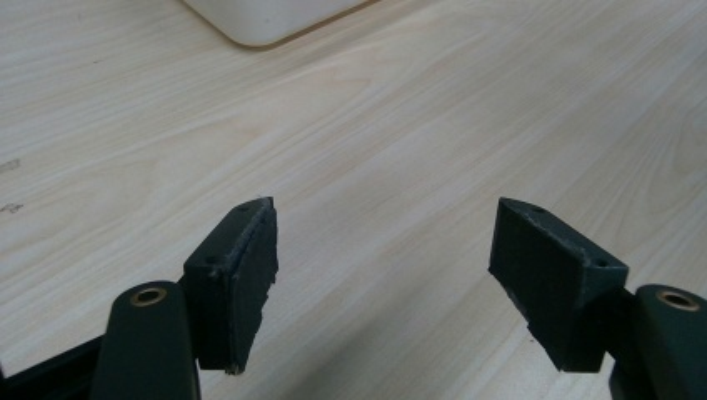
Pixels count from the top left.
| larger camera distance the spot at pixel [304, 94] or the spot at pixel [164, 189] | spot at pixel [304, 94] |
| the tray @ [267, 19] range from camera (cm) | 22 |
| the spot at pixel [52, 162] camera distance (cm) | 18 |
| estimated depth of the spot at pixel [144, 165] (cm) | 18 |
